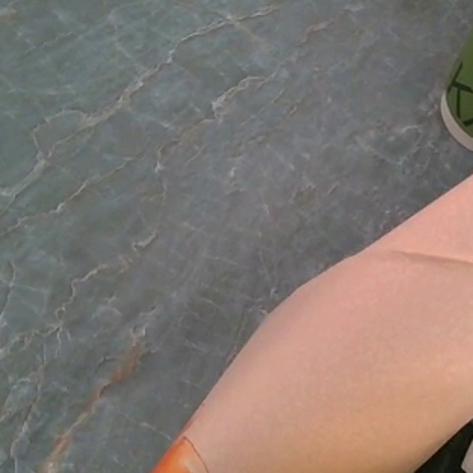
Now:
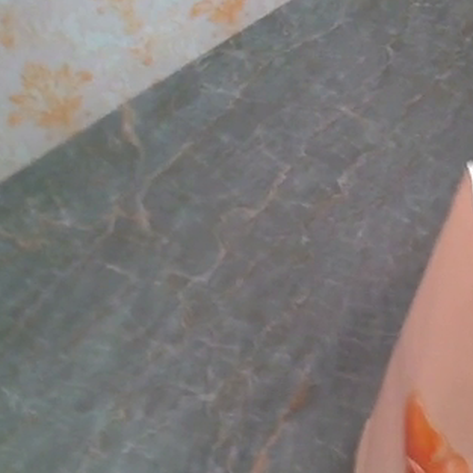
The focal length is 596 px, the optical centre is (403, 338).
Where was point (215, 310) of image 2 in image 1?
[20, 238]
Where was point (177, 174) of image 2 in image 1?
out of view
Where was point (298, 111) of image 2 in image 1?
[170, 5]
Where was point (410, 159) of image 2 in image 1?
[304, 95]
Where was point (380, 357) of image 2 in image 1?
[239, 327]
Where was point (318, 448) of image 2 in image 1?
[144, 433]
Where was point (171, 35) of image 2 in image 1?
out of view
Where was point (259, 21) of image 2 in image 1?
out of view
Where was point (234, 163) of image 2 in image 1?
[74, 52]
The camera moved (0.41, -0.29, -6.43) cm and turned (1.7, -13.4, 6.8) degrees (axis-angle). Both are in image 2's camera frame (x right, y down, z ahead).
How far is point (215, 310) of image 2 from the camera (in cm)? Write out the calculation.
In image 1: (20, 238)
Lens distortion: too large to triangulate
Estimated depth ≈ 38.6 cm
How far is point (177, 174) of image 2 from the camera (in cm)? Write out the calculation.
In image 1: out of view, so can't triangulate
Estimated depth ≈ 41.5 cm
